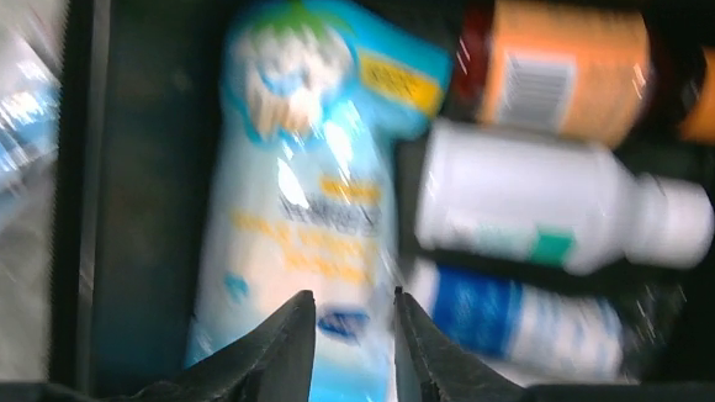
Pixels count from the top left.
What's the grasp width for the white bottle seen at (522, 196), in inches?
~1.7 in

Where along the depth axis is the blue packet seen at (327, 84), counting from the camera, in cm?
~18.5 cm

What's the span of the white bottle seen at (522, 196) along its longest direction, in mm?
~102 mm

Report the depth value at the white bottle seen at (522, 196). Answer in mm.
~165 mm

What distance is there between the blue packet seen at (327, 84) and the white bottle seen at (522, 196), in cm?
~8.4 cm

